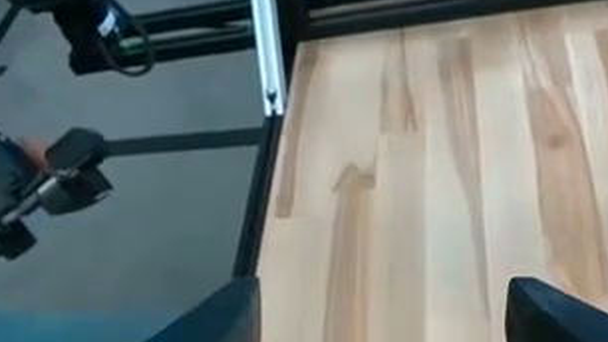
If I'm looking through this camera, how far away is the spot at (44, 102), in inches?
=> 93.4in
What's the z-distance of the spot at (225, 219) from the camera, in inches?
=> 68.9in
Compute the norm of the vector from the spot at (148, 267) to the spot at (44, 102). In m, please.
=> 0.970m
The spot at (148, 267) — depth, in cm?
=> 171.8cm
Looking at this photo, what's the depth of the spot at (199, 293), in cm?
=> 161.4cm
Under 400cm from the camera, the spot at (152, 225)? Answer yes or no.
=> yes
